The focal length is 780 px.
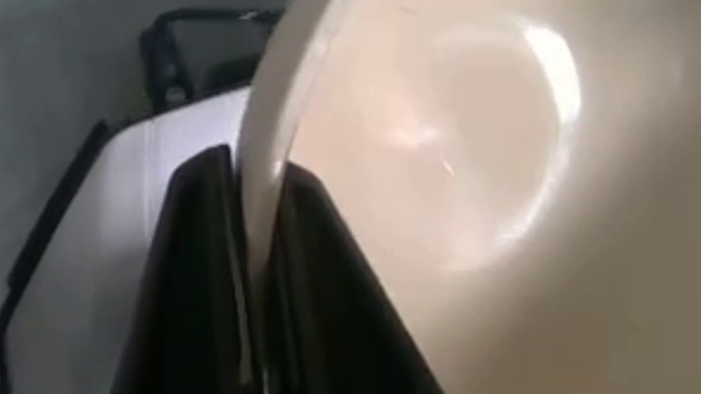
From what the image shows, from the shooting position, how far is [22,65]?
0.62m

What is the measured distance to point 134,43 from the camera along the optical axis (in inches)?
25.28

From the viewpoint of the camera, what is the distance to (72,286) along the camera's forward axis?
44.8cm

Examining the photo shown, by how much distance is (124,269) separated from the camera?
0.45 m

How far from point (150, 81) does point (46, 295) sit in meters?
0.15

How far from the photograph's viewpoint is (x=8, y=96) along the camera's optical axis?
619mm

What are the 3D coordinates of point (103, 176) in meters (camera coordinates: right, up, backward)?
(-0.144, 0.012, -0.439)

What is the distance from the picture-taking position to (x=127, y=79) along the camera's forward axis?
0.65 m

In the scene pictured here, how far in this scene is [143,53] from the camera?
0.47 meters

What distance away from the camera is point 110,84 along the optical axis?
2.112ft

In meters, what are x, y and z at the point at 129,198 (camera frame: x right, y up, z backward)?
(-0.130, 0.000, -0.443)

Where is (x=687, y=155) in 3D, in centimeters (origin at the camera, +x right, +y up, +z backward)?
(7.4, 0.9, -19.3)

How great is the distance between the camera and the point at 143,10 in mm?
640
